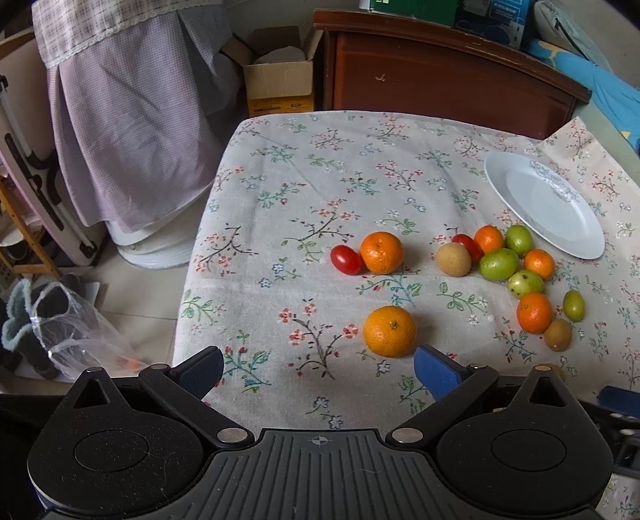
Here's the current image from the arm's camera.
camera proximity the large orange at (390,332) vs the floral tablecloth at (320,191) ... large orange
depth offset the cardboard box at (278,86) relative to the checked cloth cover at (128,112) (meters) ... 0.099
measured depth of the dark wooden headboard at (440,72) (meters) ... 0.334
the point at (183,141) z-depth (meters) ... 0.445
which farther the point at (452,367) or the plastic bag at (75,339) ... plastic bag at (75,339)
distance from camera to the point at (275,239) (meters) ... 0.252
